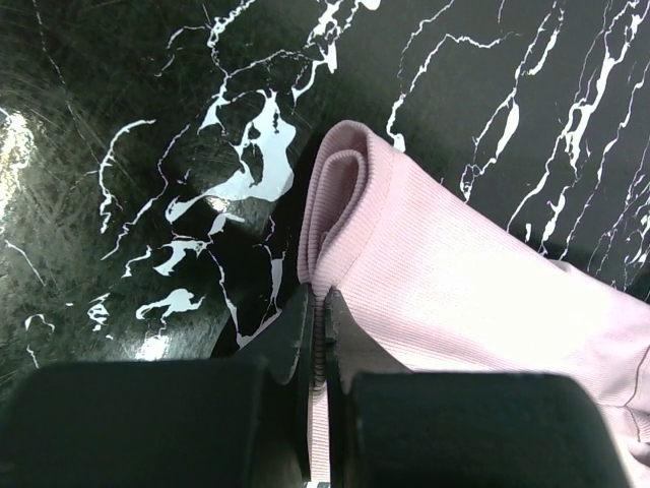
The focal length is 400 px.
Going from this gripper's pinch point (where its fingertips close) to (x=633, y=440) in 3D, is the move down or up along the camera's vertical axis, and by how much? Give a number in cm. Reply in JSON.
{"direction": "down", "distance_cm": 14.6}

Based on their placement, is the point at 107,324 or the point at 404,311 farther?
the point at 404,311

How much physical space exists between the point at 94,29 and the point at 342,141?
0.278 feet

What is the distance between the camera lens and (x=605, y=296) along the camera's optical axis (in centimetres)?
25.8

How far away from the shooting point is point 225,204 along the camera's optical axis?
0.145 m

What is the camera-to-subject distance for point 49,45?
0.362 ft

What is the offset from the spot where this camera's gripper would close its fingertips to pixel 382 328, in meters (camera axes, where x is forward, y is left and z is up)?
(0.025, -0.026, -0.016)

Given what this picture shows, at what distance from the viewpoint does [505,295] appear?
8.34 inches

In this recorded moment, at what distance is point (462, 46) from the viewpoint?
174mm

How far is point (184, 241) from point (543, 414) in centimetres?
13.1

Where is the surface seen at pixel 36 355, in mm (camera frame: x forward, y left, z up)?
(130, 96, -36)

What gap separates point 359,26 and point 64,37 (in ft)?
0.322

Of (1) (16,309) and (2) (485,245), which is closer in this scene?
(1) (16,309)

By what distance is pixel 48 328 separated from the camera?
129mm

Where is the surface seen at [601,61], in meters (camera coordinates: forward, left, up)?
(0.219, -0.154, 0.104)

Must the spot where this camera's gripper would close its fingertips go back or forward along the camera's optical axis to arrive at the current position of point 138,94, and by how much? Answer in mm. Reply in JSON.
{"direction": "back", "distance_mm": 26}

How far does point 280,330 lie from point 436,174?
0.121 meters

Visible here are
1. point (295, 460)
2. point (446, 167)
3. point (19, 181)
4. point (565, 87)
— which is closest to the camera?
point (295, 460)

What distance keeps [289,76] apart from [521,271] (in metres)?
0.155

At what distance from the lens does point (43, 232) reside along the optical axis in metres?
0.121

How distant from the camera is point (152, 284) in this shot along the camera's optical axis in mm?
141

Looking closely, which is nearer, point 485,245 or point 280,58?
point 280,58

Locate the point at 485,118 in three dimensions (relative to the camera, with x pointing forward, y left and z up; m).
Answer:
(0.191, -0.077, 0.063)

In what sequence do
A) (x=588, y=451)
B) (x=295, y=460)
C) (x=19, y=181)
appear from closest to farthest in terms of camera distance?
(x=588, y=451)
(x=295, y=460)
(x=19, y=181)

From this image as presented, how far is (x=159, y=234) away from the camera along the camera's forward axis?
0.451 ft

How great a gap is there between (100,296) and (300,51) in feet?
0.364

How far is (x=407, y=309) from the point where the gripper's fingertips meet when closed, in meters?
0.050
